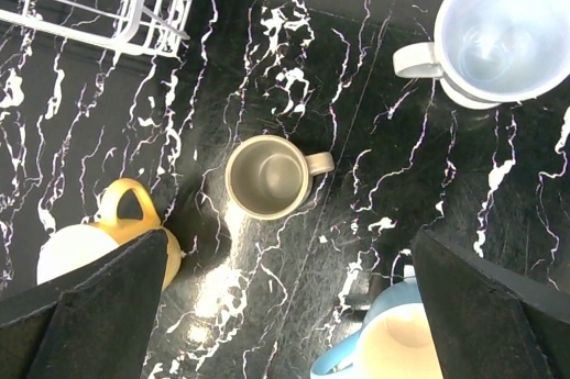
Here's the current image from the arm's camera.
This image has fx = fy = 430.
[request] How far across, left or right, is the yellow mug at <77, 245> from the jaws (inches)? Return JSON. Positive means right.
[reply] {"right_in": -6.3}
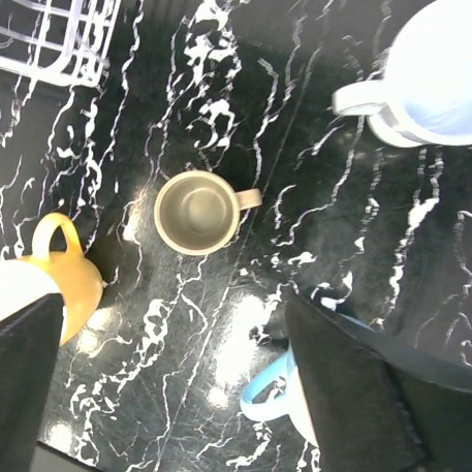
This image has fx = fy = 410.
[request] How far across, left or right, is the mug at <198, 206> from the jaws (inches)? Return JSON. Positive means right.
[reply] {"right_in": 0.8}
